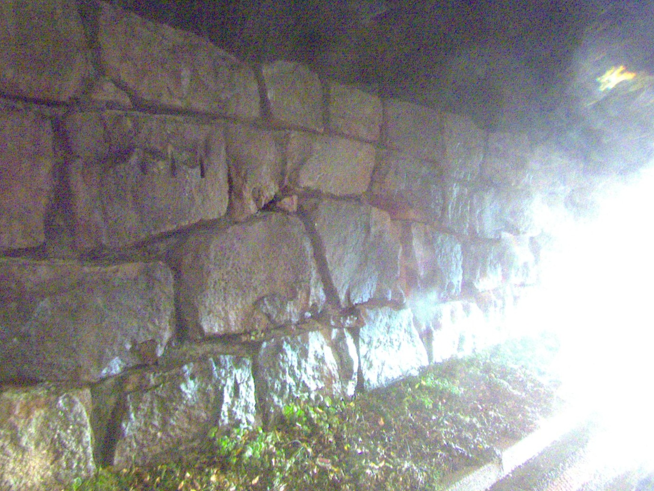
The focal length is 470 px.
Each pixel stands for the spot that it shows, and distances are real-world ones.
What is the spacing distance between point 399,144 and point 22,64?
3111 millimetres

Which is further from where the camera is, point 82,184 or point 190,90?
point 190,90

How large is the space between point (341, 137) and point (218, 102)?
3.72ft

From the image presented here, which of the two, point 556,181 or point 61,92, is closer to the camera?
point 61,92

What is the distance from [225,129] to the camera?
9.44 feet

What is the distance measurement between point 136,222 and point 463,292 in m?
3.49

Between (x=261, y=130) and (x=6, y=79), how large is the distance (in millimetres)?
1451

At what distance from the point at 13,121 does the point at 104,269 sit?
78 cm

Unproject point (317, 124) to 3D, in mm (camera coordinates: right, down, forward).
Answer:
(-75, -866, 3497)

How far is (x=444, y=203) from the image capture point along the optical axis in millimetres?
4581

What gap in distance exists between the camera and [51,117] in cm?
214

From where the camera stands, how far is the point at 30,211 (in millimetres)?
2096

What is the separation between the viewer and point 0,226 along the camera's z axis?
6.63 feet

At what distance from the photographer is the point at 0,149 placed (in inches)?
79.6

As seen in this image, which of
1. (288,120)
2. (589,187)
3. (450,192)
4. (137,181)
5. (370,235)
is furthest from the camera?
(589,187)

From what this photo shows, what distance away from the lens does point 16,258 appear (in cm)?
212

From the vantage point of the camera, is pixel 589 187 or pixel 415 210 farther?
pixel 589 187

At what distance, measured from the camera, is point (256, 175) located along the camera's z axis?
9.83 feet

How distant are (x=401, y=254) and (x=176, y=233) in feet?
6.62

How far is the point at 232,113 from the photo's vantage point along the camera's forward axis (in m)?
2.99

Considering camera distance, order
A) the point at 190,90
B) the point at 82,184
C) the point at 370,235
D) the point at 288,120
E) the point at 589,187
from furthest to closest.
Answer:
1. the point at 589,187
2. the point at 370,235
3. the point at 288,120
4. the point at 190,90
5. the point at 82,184

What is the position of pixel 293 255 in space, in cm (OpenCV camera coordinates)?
(-24, 6, 324)

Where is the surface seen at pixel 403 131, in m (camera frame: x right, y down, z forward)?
(0.69, -0.98, 4.27)
